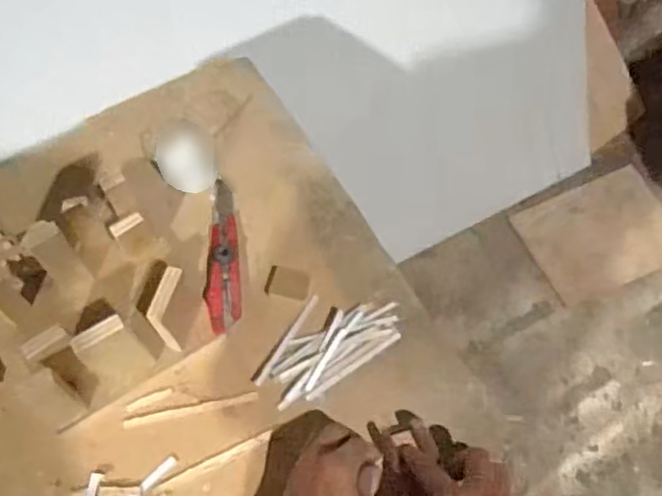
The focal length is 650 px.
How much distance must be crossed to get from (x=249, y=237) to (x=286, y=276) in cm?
6.3

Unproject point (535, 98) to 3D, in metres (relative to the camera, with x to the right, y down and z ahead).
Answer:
(0.436, -0.319, 1.460)

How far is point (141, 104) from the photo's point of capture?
2.359ft

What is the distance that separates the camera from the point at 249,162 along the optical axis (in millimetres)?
701

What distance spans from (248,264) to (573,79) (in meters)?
1.09

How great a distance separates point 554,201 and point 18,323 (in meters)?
1.19

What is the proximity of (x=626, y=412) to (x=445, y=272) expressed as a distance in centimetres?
43.5

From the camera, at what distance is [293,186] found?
690 mm

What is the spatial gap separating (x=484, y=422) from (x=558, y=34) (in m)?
1.09

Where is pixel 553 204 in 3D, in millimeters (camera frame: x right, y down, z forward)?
(483, -93, 1473)

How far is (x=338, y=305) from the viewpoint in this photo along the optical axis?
630 millimetres

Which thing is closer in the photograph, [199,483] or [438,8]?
[199,483]

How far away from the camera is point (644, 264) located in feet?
4.72

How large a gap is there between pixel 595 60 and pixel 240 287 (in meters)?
1.33

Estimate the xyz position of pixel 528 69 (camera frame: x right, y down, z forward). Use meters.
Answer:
(0.415, -0.375, 1.441)

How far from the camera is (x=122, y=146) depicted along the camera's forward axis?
0.70 metres

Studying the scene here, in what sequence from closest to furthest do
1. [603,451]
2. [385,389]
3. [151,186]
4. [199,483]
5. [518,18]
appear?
[199,483], [385,389], [151,186], [603,451], [518,18]

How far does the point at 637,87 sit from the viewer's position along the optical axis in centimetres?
162.9

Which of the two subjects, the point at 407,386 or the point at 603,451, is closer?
the point at 407,386

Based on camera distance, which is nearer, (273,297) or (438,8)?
(273,297)

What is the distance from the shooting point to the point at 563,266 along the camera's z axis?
141.4cm

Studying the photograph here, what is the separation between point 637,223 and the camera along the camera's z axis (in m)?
1.47

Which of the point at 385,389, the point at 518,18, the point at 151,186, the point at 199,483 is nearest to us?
the point at 199,483
